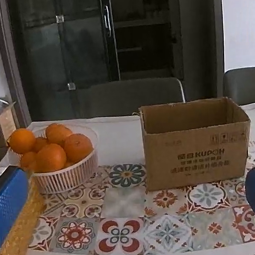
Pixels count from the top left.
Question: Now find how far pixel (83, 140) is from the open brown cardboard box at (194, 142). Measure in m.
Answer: Just about 0.263 m.

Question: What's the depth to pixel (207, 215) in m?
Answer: 0.510 m.

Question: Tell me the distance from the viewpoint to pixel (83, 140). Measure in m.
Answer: Its depth is about 0.632 m.

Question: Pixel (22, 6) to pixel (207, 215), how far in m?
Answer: I'd say 1.828 m.

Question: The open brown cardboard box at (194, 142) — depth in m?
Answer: The open brown cardboard box at (194, 142) sits about 0.535 m away.

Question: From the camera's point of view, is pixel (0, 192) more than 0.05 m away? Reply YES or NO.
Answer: YES

